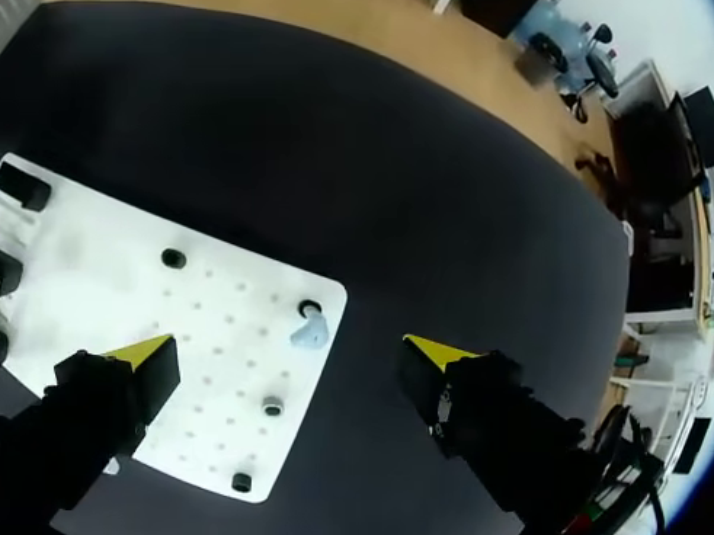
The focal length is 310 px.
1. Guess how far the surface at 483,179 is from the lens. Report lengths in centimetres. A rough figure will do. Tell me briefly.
It's 22 centimetres away.
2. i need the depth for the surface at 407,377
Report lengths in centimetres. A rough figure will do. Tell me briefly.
Roughly 11 centimetres.
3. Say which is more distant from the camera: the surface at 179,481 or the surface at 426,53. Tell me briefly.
My answer is the surface at 426,53.
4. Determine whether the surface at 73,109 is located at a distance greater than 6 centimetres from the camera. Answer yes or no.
yes
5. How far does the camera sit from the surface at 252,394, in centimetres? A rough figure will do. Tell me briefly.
Close to 16 centimetres.
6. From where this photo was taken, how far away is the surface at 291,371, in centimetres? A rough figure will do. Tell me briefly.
That's 17 centimetres.
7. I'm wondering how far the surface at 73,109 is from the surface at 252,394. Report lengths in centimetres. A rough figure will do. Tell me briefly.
roughly 25 centimetres
